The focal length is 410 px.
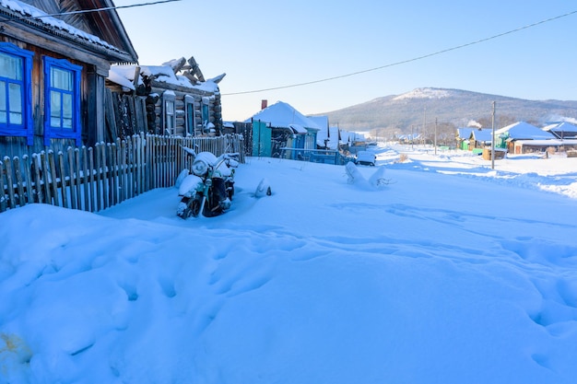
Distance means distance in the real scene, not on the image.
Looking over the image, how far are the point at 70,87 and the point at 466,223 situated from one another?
8.94m

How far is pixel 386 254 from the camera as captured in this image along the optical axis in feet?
13.7

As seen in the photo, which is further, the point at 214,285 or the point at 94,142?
the point at 94,142

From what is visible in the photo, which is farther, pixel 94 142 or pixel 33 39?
pixel 94 142

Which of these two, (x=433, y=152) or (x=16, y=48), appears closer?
(x=16, y=48)

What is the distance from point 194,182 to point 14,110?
13.3 feet

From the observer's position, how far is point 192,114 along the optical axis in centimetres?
1858

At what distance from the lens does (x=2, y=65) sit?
298 inches

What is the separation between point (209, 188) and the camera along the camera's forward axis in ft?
24.4

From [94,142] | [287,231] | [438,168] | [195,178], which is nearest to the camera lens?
[287,231]

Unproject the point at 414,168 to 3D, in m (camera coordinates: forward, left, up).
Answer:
(33.03, -10.02, 1.91)

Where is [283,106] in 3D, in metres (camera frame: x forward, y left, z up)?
(35.28, 0.43, 7.30)

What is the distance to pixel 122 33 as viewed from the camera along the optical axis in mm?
10633

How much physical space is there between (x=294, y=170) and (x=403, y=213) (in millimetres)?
7186

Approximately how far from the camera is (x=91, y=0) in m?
9.73

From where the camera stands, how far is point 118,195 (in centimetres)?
787

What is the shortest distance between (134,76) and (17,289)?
1249 cm

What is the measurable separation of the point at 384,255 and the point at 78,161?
4.98 metres

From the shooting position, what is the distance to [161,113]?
16.0 metres

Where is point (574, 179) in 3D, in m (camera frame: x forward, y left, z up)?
(23.41, -16.16, 0.73)

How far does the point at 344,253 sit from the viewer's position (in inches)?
160

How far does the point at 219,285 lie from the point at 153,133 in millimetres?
12865

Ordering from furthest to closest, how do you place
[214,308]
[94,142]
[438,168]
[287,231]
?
1. [438,168]
2. [94,142]
3. [287,231]
4. [214,308]
